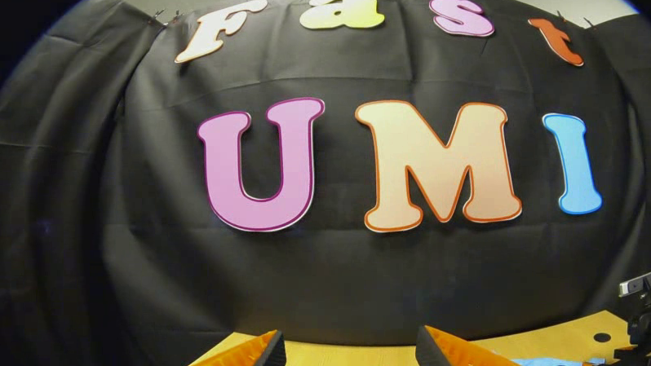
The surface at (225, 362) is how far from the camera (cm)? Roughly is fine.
Somewhere near 9 cm.

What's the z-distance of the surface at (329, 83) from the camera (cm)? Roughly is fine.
56 cm or so.

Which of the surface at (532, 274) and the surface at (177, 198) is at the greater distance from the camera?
The surface at (177, 198) is farther.

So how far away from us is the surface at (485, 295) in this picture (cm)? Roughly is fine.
Maybe 42 cm.

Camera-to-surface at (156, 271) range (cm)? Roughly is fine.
Somewhere near 57 cm.

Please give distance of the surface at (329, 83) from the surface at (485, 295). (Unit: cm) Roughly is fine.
Around 63 cm.

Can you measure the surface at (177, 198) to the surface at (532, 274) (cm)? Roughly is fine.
Roughly 85 cm in a straight line.

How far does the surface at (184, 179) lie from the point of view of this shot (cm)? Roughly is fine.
It's 58 cm away.

